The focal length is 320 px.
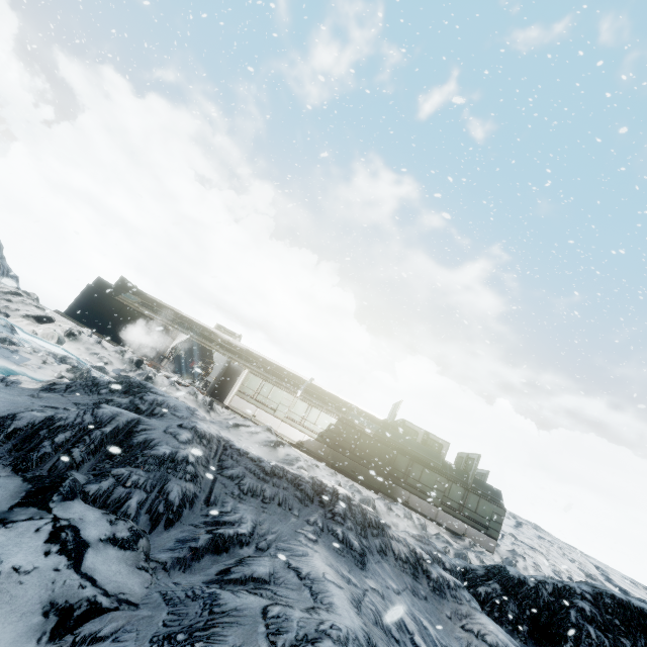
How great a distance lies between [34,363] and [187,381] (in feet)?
42.8

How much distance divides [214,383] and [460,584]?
1838cm

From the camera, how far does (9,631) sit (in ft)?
7.87

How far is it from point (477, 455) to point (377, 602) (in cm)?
1906

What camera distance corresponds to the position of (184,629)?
8.84 feet

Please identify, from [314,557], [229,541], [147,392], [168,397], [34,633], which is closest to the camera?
[34,633]

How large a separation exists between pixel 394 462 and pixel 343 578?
1701cm

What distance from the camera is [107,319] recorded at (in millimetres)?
23484

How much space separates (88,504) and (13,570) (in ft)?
3.43

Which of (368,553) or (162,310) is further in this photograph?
(162,310)

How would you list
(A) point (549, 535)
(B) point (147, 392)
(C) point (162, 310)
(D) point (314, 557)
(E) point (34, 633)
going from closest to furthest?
(E) point (34, 633) < (D) point (314, 557) < (B) point (147, 392) < (C) point (162, 310) < (A) point (549, 535)

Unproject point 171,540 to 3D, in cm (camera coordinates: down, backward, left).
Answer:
(262, -391, 184)

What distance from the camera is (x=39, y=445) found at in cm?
420

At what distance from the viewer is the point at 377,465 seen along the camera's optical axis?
2011cm

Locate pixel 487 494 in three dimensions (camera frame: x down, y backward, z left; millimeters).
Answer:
(10585, -19984, -10148)

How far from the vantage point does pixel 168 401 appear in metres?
6.90

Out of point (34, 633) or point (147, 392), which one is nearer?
point (34, 633)

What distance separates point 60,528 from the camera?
3.21m

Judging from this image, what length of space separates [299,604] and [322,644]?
82cm

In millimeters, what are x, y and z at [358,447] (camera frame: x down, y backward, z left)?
(7836, -20469, -2207)

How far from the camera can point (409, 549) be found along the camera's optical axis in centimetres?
673

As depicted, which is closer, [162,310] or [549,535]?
[162,310]

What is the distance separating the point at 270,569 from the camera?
3854 millimetres
